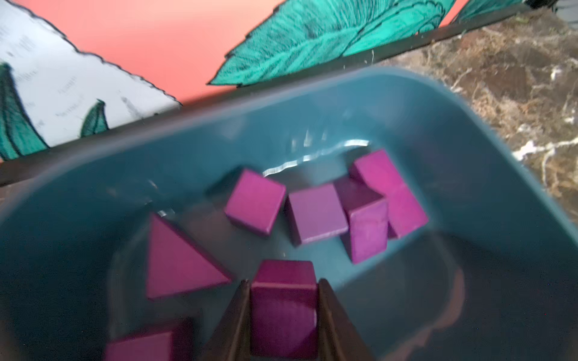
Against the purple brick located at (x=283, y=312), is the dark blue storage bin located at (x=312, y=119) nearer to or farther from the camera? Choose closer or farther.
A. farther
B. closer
A
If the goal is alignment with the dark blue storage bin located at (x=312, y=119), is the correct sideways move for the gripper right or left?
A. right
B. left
A
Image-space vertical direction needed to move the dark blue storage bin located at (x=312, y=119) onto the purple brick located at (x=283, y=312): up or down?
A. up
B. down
B
